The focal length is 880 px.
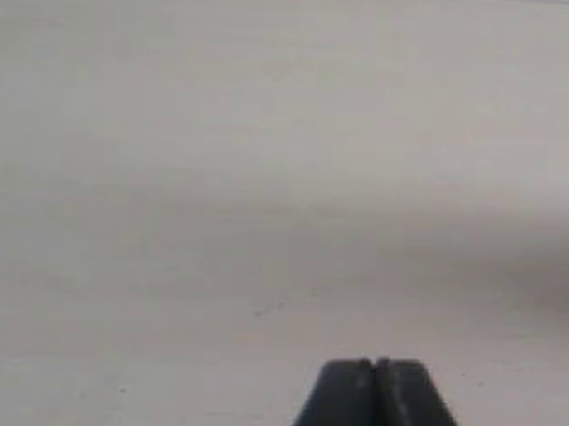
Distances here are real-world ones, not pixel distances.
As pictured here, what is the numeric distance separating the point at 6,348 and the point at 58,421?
4.5 centimetres

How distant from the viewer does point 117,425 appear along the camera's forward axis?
330 millimetres

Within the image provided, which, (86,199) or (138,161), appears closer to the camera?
(86,199)

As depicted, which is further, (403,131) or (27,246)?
(403,131)

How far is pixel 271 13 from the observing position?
61.8 centimetres

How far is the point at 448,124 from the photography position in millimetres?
508

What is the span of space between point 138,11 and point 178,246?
25.5 cm

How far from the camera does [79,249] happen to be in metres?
0.408

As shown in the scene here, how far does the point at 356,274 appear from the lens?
0.399 m

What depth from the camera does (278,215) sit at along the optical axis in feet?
1.416

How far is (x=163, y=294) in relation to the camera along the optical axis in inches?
15.19

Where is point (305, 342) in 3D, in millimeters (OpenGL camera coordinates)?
(9, -53, -365)

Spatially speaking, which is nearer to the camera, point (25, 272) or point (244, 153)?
point (25, 272)

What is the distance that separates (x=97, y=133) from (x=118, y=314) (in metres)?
0.142

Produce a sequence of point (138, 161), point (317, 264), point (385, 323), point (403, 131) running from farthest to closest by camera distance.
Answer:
1. point (403, 131)
2. point (138, 161)
3. point (317, 264)
4. point (385, 323)

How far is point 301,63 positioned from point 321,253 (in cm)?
18.8

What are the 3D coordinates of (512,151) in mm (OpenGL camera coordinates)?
(129, 35, -488)

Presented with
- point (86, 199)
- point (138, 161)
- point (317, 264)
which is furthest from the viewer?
point (138, 161)

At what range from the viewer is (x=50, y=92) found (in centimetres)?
51.8

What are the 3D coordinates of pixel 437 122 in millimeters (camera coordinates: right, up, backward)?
(90, 53, -510)

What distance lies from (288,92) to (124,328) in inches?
8.31

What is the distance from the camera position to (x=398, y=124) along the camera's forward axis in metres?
0.505

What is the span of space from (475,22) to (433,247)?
0.879 ft
